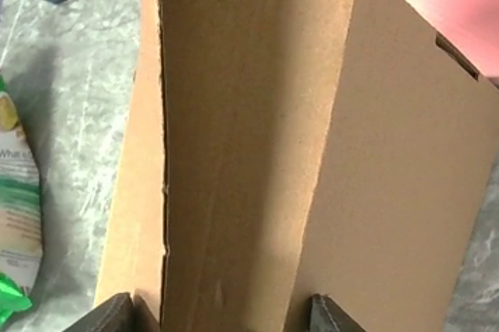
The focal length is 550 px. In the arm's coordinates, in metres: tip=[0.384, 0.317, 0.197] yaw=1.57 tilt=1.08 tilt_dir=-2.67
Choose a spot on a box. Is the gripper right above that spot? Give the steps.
Box: at (311, 139)
Going straight down, the gripper lands at: (220, 309)
Offset right in the picture ≈ 0.027 m
Offset up in the picture ≈ 0.043 m
Picture right, in the arm's axes = (cos(yaw), sin(yaw)) = (cos(1.57), sin(1.57)) = (0.001, 1.000)
Picture up, in the arm's axes = (-sin(yaw), cos(yaw)) = (-1.000, 0.001)
Move = offset right × picture right + offset up × picture up = 0.027 × (0.001, 1.000) + 0.043 × (-1.000, 0.001) = (-0.043, 0.027) m
Goal = tip + move = (0.384, 0.317) + (-0.043, 0.027) = (0.341, 0.344) m
Distance to move = √((-0.043)² + 0.027²) = 0.051 m
Lined up (within 0.02 m)? 0.051 ≥ 0.02, so no
